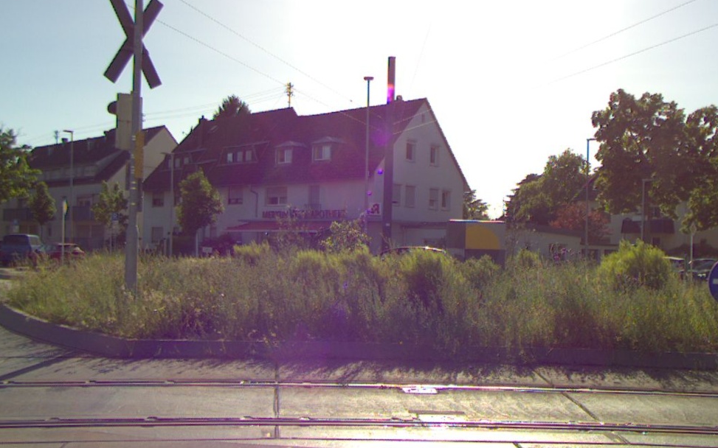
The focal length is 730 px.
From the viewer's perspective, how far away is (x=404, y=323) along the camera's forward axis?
9296 millimetres

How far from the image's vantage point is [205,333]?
8.63 meters

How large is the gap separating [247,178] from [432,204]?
527 inches

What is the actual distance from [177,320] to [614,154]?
38562mm

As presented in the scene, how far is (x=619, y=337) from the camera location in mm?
9126

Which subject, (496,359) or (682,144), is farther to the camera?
(682,144)

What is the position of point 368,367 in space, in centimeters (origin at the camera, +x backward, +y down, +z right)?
(-781, 149, 10)

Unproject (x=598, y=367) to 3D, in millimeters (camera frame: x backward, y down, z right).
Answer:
(-8185, 1558, 2708)

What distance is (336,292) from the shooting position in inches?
402

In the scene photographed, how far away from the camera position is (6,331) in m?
9.08

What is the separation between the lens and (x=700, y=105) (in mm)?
36724

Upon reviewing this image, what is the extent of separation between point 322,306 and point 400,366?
1860 millimetres

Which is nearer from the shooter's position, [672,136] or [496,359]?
[496,359]

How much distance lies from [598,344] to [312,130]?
142 ft

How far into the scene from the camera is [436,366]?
8080mm

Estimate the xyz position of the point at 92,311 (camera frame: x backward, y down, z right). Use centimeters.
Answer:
(-931, 108, -343)

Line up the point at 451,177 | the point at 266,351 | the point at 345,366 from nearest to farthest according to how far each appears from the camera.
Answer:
the point at 345,366
the point at 266,351
the point at 451,177

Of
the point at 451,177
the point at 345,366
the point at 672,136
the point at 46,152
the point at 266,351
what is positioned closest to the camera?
the point at 345,366

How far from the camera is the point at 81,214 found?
67.6 meters

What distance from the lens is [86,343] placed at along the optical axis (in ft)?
28.2

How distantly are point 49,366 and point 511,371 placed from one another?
489cm

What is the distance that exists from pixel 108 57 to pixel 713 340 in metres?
8.70

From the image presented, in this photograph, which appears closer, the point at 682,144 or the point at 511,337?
the point at 511,337
